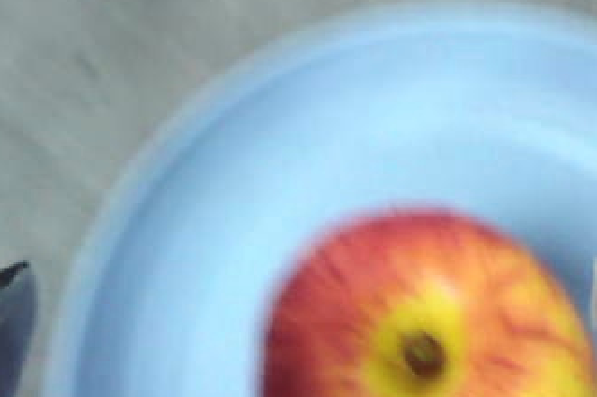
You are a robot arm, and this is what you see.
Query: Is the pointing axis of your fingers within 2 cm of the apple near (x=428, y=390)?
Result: No.
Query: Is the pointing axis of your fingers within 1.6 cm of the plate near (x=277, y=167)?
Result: No.
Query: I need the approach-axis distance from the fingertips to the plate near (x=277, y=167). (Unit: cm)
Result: 12.0
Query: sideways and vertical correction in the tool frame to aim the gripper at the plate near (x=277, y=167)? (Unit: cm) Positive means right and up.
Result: (-1.5, -3.2)
